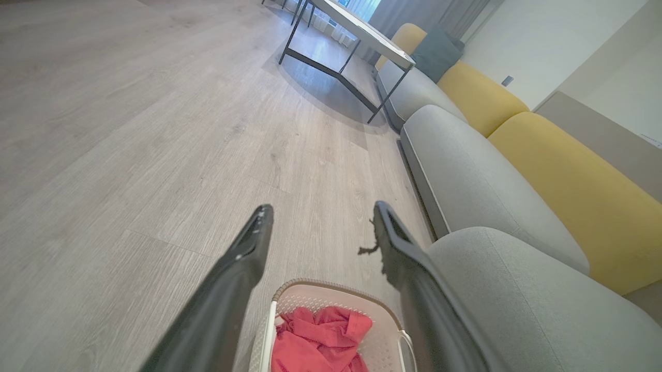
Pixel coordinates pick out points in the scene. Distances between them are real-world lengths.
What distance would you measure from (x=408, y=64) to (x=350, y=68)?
1188mm

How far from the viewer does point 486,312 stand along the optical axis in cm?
53.4

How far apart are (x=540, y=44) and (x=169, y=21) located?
9.678 ft

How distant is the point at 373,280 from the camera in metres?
0.774

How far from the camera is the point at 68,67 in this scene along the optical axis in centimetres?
72.8

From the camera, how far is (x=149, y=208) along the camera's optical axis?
574 millimetres

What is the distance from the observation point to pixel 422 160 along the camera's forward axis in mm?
1406

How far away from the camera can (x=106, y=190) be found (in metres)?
0.551

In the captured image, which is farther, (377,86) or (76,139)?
(377,86)

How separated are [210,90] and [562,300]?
4.247 feet

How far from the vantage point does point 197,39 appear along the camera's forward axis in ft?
4.241

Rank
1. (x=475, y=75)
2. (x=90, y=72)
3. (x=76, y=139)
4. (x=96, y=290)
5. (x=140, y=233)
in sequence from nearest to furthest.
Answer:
(x=96, y=290) → (x=140, y=233) → (x=76, y=139) → (x=90, y=72) → (x=475, y=75)

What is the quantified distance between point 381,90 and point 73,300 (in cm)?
252.7

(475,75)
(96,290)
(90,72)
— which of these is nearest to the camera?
(96,290)

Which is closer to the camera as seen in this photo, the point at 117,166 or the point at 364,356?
the point at 364,356

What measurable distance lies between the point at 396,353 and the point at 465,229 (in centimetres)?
37.7

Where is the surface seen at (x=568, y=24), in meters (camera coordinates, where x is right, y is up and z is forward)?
(2.054, 1.308, 2.040)

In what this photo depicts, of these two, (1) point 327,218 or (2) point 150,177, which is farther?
(1) point 327,218

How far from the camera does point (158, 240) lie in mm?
537

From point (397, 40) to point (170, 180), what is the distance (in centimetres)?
297.2

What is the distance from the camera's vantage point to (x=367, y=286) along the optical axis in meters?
0.743

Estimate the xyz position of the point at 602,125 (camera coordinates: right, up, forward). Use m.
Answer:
(1.784, 0.335, 1.553)

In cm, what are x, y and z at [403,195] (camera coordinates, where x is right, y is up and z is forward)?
(37.8, -9.6, 127.8)
